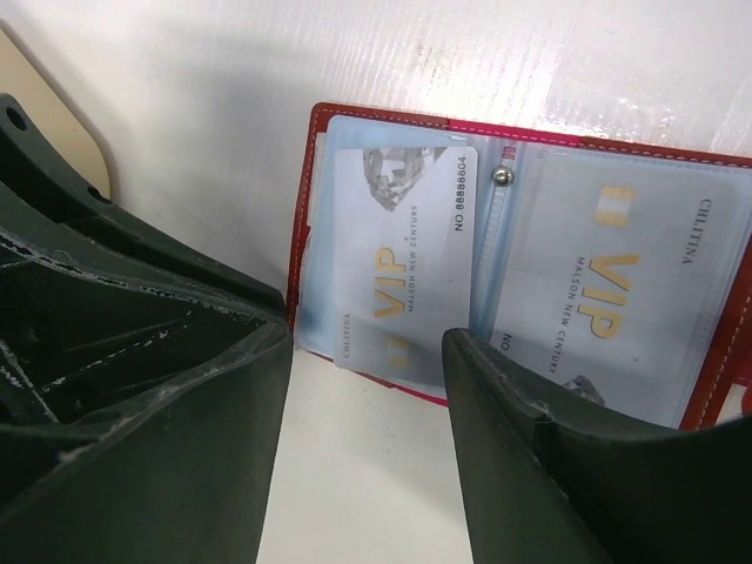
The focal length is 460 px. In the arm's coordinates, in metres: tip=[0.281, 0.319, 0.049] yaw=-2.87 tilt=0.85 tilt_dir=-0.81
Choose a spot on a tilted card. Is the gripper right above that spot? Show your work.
Tilted card: pixel (400, 260)
Going straight down, the gripper lands at: (401, 323)
Error right in the image ≈ -0.001 m
Error up in the image ≈ 0.024 m
Image right, in the arm's axes = (cos(yaw), sin(yaw)) = (cos(-2.87), sin(-2.87)) = (-0.963, -0.268)
Image up, in the arm's axes = (-sin(yaw), cos(yaw)) = (0.268, -0.963)
Move = error right · image right + error up · image up = -0.001 · (-0.963, -0.268) + 0.024 · (0.268, -0.963) = (0.007, -0.023) m
New position = tip + move = (0.281, 0.319) + (0.007, -0.023) = (0.288, 0.296) m
Distance to move = √(0.007² + (-0.023)²) = 0.024 m
Lined up (within 0.02 m)? 0.024 ≥ 0.02, so no
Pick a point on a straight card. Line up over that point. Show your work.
Straight card: pixel (617, 283)
Going straight down, the gripper lands at: (401, 323)
Error right in the image ≈ 0.071 m
Error up in the image ≈ 0.020 m
Image right, in the arm's axes = (cos(yaw), sin(yaw)) = (cos(-2.87), sin(-2.87)) = (-0.963, -0.268)
Image up, in the arm's axes = (-sin(yaw), cos(yaw)) = (0.268, -0.963)
Move = error right · image right + error up · image up = 0.071 · (-0.963, -0.268) + 0.020 · (0.268, -0.963) = (-0.063, -0.038) m
New position = tip + move = (0.281, 0.319) + (-0.063, -0.038) = (0.218, 0.281) m
Distance to move = √((-0.063)² + (-0.038)²) = 0.074 m
Lined up before moving (within 0.02 m)? 0.074 ≥ 0.02, so no
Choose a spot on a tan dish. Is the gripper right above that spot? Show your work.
Tan dish: pixel (53, 112)
Going straight down, the gripper lands at: (401, 323)
Error right in the image ≈ -0.198 m
Error up in the image ≈ 0.096 m
Image right, in the arm's axes = (cos(yaw), sin(yaw)) = (cos(-2.87), sin(-2.87)) = (-0.963, -0.268)
Image up, in the arm's axes = (-sin(yaw), cos(yaw)) = (0.268, -0.963)
Move = error right · image right + error up · image up = -0.198 · (-0.963, -0.268) + 0.096 · (0.268, -0.963) = (0.216, -0.039) m
New position = tip + move = (0.281, 0.319) + (0.216, -0.039) = (0.497, 0.280) m
Distance to move = √(0.216² + (-0.039)²) = 0.219 m
Lined up (within 0.02 m)? 0.219 ≥ 0.02, so no
